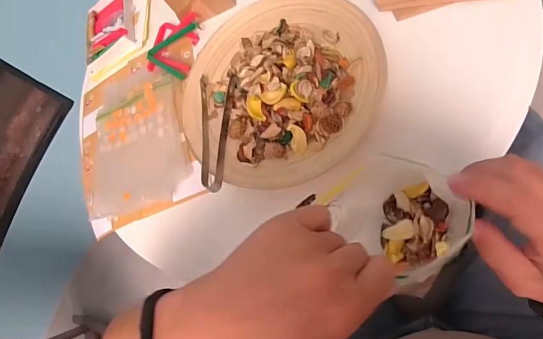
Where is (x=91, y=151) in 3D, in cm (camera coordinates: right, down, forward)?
(-35.6, -3.0, 71.7)

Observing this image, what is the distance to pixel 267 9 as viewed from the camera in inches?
21.90

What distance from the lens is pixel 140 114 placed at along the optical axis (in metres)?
0.654

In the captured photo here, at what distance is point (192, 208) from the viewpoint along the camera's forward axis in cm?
56.8

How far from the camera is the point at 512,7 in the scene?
1.428 feet

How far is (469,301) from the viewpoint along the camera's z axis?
52.4 cm

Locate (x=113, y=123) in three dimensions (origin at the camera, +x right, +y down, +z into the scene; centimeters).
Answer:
(-29.2, -7.9, 67.8)

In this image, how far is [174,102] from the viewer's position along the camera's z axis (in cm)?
63.5

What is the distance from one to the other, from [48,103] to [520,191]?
1210 millimetres

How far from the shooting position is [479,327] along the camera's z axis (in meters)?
0.469

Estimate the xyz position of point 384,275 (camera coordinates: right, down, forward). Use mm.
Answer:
(71, 69, 240)

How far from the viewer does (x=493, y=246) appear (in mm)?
239

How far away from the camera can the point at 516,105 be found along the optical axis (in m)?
0.411
